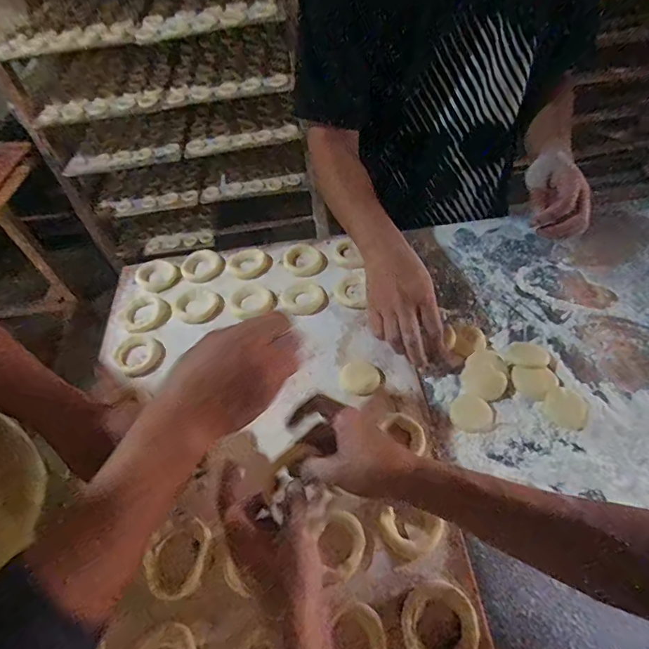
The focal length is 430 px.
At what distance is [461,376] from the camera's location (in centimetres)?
52.9

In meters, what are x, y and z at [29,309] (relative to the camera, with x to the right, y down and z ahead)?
(-1.148, -0.059, 1.690)

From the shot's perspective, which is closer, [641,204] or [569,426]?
[569,426]

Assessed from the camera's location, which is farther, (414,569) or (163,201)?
(163,201)

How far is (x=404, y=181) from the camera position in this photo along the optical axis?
0.776 metres

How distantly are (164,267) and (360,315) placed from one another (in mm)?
328

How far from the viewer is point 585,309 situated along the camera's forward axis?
0.579 metres

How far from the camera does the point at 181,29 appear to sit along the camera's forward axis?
1321 mm

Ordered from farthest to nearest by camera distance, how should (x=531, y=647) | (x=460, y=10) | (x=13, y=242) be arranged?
(x=13, y=242)
(x=460, y=10)
(x=531, y=647)

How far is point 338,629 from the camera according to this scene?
0.372 metres

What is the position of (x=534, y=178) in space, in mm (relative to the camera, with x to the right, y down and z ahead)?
(288, -202, 598)

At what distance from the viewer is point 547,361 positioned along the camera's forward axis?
20.76 inches

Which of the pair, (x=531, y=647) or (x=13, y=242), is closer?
(x=531, y=647)

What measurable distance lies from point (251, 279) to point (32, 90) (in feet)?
4.579

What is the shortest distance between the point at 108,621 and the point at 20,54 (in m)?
1.644

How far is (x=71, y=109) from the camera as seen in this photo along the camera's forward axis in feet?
4.927

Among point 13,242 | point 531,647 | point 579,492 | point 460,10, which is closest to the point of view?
point 531,647

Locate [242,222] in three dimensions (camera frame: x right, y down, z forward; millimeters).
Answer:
(-340, -425, 1801)

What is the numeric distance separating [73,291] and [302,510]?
70.56 inches

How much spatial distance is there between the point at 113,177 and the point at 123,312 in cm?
128.5

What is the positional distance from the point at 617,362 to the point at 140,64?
5.811ft

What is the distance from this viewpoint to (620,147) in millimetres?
593

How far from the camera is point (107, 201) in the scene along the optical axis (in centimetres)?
171.8
